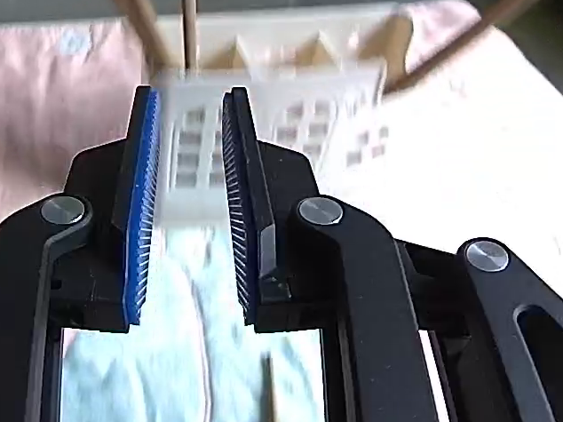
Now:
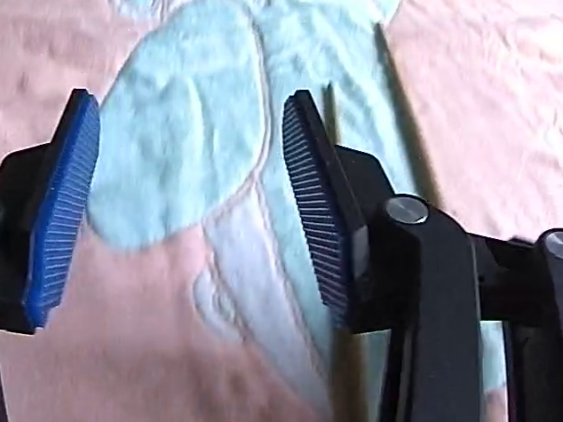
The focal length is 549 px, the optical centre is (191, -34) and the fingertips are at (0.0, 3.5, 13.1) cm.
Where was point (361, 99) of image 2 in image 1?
[300, 365]
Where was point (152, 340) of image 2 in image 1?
out of view
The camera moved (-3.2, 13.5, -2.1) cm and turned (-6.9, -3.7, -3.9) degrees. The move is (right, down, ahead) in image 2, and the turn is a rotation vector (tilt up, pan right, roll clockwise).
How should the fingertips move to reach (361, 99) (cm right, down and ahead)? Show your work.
In image 1: (300, 365)
Lens distortion: too large to triangulate
Depth ≈ 31.2 cm
Right of the camera ≈ 10.3 cm
Down from the camera ≈ 8.0 cm
Offset = (right, down, depth) − fingertips = (10.3, 8.0, 31.2) − (0.0, 3.5, 13.1) = (10.3, 4.5, 18.1) cm
Between the fingers? no
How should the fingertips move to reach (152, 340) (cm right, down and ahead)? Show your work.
In image 1: out of view, so can't triangulate
Depth ≈ 18.4 cm
Right of the camera ≈ -1.6 cm
Down from the camera ≈ 15.1 cm
Offset = (right, down, depth) − fingertips = (-1.6, 15.1, 18.4) − (0.0, 3.5, 13.1) = (-1.6, 11.6, 5.3) cm
Between the fingers? no
